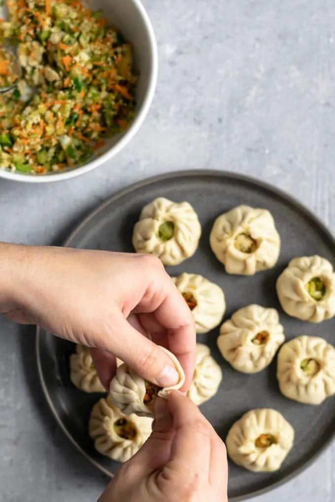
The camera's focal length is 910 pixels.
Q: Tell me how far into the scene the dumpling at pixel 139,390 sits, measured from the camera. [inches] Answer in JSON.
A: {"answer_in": 25.0}
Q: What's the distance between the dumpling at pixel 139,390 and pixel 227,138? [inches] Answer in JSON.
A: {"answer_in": 9.0}
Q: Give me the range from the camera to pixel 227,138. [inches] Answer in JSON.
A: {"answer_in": 29.2}
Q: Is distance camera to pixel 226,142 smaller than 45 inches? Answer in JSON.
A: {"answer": true}
